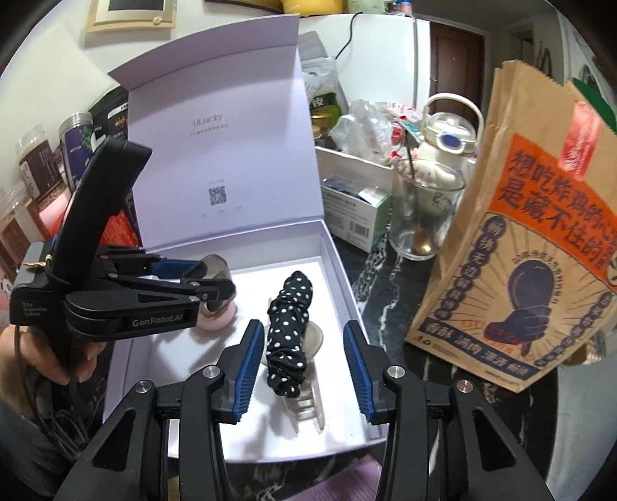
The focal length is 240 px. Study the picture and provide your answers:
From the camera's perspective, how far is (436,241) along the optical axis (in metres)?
0.27

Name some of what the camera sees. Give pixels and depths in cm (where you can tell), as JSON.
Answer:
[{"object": "brown paper bag", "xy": [520, 251]}, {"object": "clear glass", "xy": [422, 215]}, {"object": "small white carton", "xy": [355, 215], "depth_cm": 27.7}, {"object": "carry handle", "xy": [455, 96], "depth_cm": 21.6}, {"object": "dark marbled table", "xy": [390, 308], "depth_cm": 24.0}]

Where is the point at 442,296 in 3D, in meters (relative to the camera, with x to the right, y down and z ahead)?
(0.101, 0.025, 0.150)

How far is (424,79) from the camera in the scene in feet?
1.79

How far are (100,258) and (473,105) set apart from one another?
44.2 cm

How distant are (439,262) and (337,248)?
136 millimetres

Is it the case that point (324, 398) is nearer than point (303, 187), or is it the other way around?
point (324, 398)

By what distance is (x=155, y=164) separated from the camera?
0.22 meters

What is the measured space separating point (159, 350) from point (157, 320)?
0.14 metres

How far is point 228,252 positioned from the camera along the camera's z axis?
0.27 metres

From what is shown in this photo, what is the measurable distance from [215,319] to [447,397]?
20.9 centimetres

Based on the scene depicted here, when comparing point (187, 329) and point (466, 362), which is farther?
point (187, 329)

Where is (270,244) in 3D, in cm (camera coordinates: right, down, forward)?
(-3.9, -2.2, 27.0)

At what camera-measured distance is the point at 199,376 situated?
0.07 m

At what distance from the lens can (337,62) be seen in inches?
23.51

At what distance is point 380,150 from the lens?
0.990ft

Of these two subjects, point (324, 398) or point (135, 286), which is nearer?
point (135, 286)

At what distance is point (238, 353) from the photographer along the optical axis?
91mm
